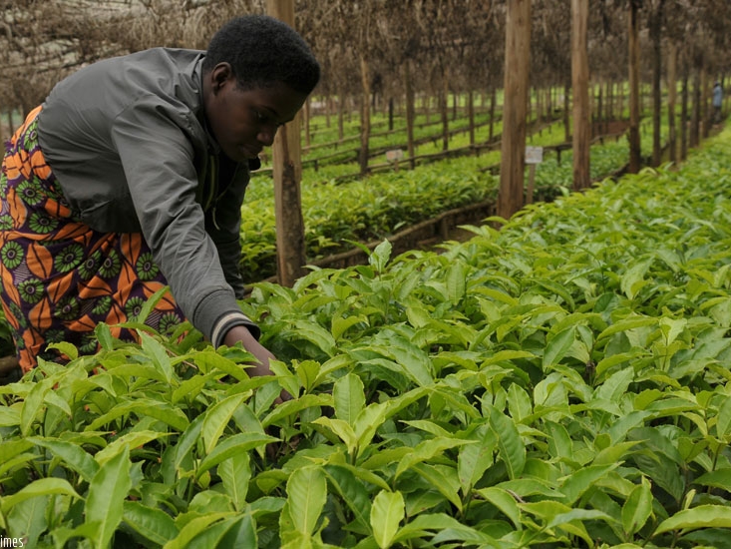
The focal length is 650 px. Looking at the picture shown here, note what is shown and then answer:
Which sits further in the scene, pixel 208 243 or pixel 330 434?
pixel 208 243

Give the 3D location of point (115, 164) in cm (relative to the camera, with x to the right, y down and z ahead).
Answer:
(-78, -34, 202)

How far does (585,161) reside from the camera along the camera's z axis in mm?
8412

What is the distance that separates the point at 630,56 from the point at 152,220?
34.3ft

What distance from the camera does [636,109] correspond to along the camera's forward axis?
1051 cm

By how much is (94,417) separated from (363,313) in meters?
0.80

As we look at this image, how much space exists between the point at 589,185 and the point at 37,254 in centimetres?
806

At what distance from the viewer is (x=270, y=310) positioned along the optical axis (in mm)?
2011

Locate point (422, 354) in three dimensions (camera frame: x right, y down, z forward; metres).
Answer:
(0.13, 0.18, 1.48)

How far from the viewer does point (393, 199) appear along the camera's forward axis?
7.69 m

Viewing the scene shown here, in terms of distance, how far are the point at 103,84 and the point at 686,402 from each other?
5.76 ft

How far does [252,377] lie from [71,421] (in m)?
0.38

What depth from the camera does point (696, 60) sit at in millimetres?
19883

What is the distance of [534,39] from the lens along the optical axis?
57.6 feet

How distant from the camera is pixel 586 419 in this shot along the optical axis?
138 centimetres

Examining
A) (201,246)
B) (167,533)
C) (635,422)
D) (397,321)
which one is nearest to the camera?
(167,533)

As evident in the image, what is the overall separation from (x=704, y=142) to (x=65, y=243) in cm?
2458

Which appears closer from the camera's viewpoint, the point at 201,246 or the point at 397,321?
the point at 201,246

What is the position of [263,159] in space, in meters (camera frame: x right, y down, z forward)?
(-3.06, -3.46, 19.64)

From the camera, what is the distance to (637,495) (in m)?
1.06

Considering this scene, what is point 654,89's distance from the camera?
1356 cm

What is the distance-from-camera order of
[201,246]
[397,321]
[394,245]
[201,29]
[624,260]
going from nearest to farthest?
[201,246]
[397,321]
[624,260]
[394,245]
[201,29]
